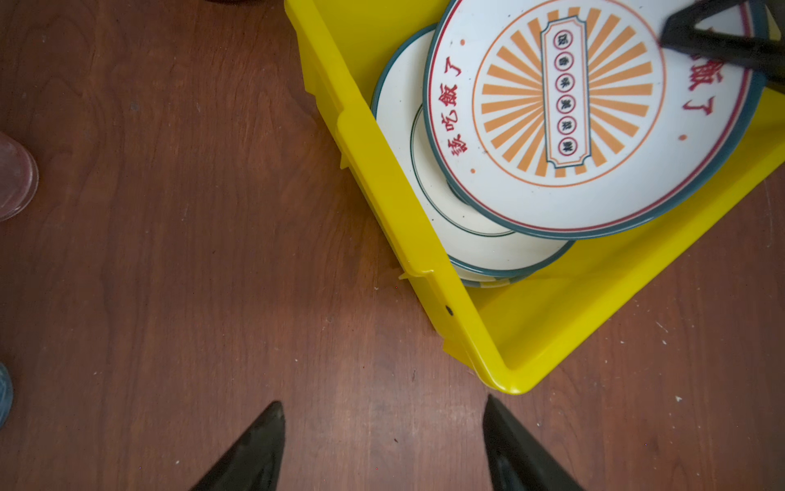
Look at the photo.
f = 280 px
- Assuming the camera doesn't move, which way should the plate at (582, 125) be pushed sideways so it sits in the horizontal centre of the image?
a. right b. left
- b
- For the yellow plastic bin at (579, 289) to reach the plate at (582, 125), which vertical direction in the image does it need to move?
a. down b. up
- b
- Suppose the gripper slides to the right. Is it moving toward the yellow plastic bin at (579, 289)?
a. No b. Yes
- b
